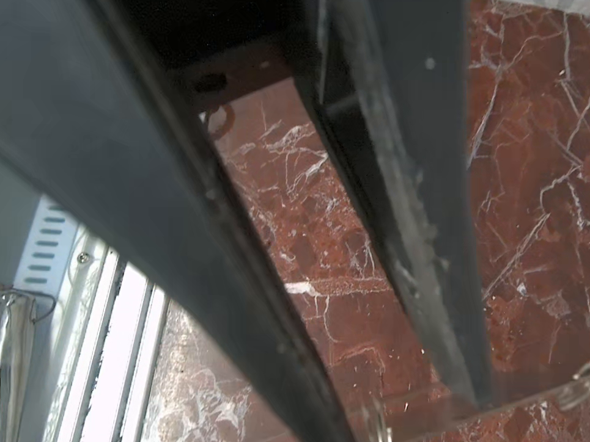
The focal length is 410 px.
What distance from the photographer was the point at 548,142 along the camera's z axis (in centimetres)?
44.6

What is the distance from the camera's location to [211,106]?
0.109 meters

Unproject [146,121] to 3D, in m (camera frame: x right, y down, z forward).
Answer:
(-0.014, -0.009, 0.046)

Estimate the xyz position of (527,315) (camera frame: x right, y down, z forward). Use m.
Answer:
(0.236, 0.091, 0.377)

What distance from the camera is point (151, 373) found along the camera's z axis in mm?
392

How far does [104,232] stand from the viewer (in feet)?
0.157

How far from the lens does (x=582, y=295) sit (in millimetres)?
379

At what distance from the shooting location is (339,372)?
37.6 cm

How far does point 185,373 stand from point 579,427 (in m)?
0.371

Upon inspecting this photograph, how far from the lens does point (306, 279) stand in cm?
41.1

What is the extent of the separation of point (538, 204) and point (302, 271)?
269mm

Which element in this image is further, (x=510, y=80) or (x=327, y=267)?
(x=510, y=80)

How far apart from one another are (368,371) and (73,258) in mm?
289

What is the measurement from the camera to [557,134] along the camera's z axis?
0.449m

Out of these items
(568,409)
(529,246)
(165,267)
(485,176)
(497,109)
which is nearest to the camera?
(165,267)

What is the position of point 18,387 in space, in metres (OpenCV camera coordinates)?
(-0.211, 0.126, 0.376)

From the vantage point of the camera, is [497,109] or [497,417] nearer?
[497,417]

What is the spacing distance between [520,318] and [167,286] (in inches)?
16.39

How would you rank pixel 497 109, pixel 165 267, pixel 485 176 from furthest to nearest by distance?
pixel 497 109, pixel 485 176, pixel 165 267

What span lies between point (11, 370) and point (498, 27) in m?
0.608

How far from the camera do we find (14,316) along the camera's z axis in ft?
1.287

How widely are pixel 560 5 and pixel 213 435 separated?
2.304 ft

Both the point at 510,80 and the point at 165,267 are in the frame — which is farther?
the point at 510,80
